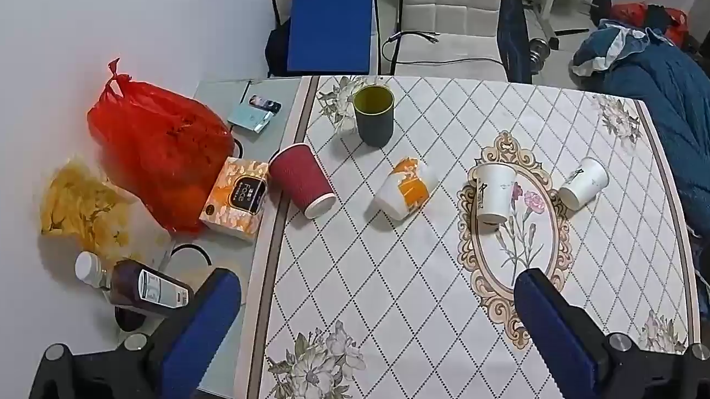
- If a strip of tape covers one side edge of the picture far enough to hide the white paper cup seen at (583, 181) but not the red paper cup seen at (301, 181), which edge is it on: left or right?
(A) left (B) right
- B
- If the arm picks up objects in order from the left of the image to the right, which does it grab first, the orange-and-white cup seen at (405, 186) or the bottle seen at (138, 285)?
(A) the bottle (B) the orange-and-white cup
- A
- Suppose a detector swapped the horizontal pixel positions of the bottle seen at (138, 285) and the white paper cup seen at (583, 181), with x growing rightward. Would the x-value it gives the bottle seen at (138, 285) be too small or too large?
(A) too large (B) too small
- A
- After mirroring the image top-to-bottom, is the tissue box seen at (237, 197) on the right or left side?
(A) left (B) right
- A
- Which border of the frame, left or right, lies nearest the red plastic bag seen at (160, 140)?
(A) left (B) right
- A
